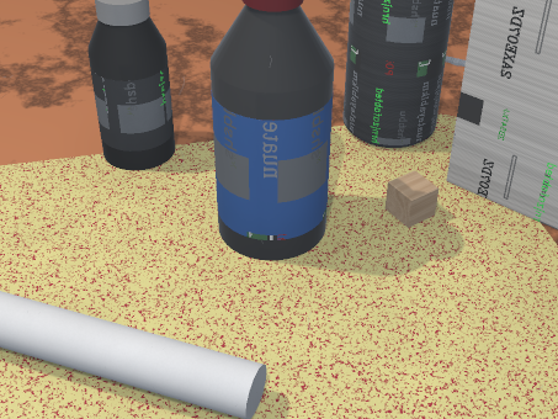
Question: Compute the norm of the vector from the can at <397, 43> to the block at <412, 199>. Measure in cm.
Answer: 9.9

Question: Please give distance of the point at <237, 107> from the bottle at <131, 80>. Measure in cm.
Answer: 10.8

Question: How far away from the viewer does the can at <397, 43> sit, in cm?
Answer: 47.5

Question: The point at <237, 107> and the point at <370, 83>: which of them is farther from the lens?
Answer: point at <370, 83>

